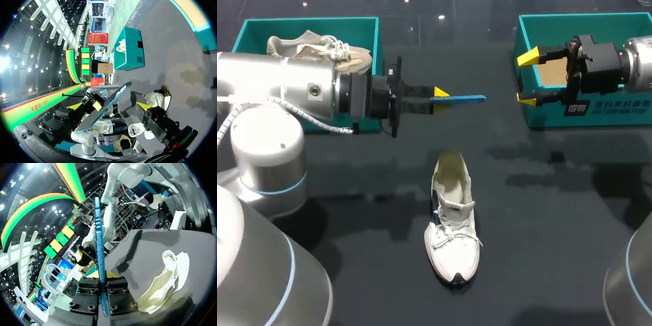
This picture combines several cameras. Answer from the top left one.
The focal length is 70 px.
**the camera and the white shoe at <157, 98> more than 1.2 feet apart?**
no

**What is the distance between the camera and the surface at <162, 61> (feet)?**
0.9 feet

**How far away does the surface at <66, 56> sit from the point where this was shot (feet)?**
20.9 feet

**which is nearer, the surface at <61, 69> or the surface at <112, 38>**
the surface at <112, 38>

**When you look at this picture and think about how far things are from the camera, which would you say is nearer, the surface at <148, 65> or the surface at <95, 31>?**
the surface at <148, 65>

**The surface at <95, 31> to the white shoe at <157, 98>, how far (feet)?**
28.1 feet

**Checking: how far is the surface at <134, 85> from my camera right now (feet)?**
2.0 feet

**I need the actual distance from the surface at <61, 69> to the surface at <148, 65>, not the on-screen one. Report lengths in feet.**
26.2 feet

